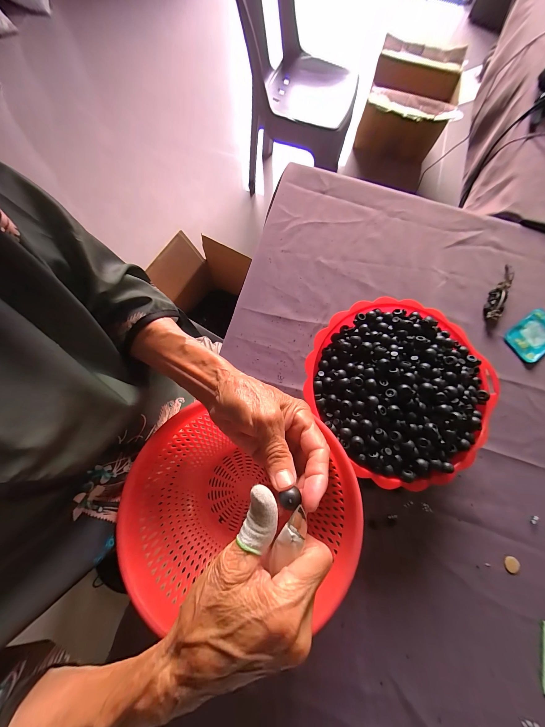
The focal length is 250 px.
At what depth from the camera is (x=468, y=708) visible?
31.2cm

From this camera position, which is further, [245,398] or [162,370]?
[162,370]

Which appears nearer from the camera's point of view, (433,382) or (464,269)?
(433,382)

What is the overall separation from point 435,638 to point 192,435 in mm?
411

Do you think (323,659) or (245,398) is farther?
(323,659)

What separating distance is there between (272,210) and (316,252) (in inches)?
4.71

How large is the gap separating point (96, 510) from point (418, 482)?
0.37 m

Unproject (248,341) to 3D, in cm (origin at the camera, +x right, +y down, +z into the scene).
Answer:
(-4.0, -3.6, 41.2)

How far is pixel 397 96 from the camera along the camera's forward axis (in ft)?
3.20

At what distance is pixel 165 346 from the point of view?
254 millimetres

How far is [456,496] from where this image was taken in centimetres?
36.8

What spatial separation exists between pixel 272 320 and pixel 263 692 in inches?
19.57

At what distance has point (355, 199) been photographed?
478 mm

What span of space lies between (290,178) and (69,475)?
574 mm

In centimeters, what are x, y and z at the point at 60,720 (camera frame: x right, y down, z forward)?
(-13.6, 22.9, 15.9)

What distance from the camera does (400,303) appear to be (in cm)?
35.3

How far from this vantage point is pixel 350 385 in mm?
321

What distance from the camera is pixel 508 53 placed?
636mm

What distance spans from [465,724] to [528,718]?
0.08 meters

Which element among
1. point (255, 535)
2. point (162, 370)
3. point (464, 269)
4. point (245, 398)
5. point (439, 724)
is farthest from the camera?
point (464, 269)

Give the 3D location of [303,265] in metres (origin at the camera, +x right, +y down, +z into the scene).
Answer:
(0.056, -0.176, 0.443)

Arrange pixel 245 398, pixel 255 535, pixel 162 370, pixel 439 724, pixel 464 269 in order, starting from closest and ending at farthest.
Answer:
pixel 255 535 → pixel 245 398 → pixel 162 370 → pixel 439 724 → pixel 464 269

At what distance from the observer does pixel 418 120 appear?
36.72 inches
